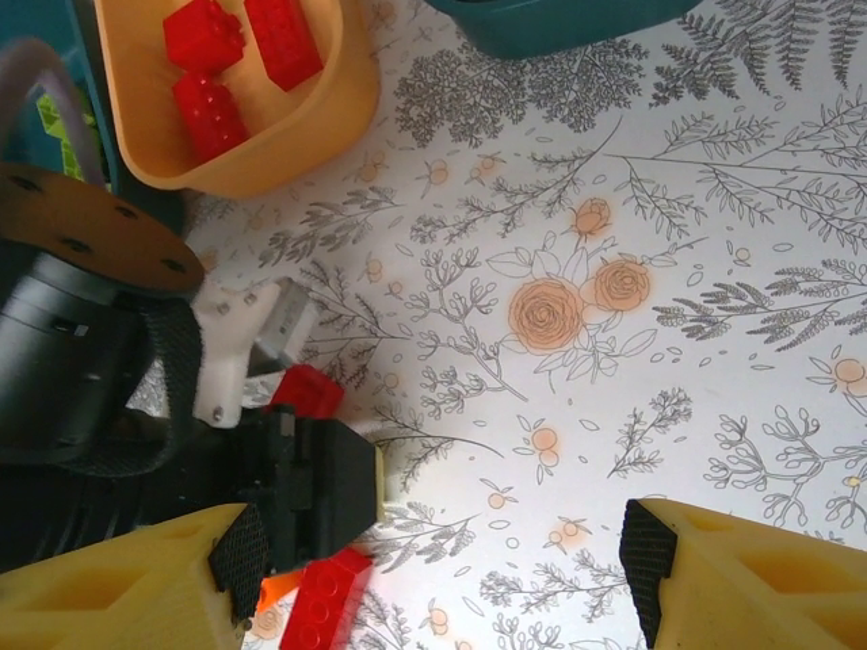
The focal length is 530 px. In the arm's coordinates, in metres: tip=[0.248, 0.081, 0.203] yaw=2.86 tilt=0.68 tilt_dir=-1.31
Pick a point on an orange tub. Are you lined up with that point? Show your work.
Orange tub: at (305, 125)
Spot straight below the gripper: (585, 439)
Error right in the picture ≈ -0.128 m
Error up in the picture ≈ 0.167 m
Picture right, in the arm's axes = (cos(yaw), sin(yaw)) = (cos(2.86), sin(2.86)) = (-0.961, 0.278)
Picture up, in the arm's axes = (-sin(yaw), cos(yaw)) = (-0.278, -0.961)
Move = error right × picture right + error up × picture up = -0.128 × (-0.961, 0.278) + 0.167 × (-0.278, -0.961) = (0.077, -0.196) m
New position = tip + move = (0.248, 0.081) + (0.077, -0.196) = (0.325, -0.115) m
Distance to move = √(0.077² + (-0.196)²) = 0.211 m
Lined up (within 0.02 m)? 0.211 ≥ 0.02, so no
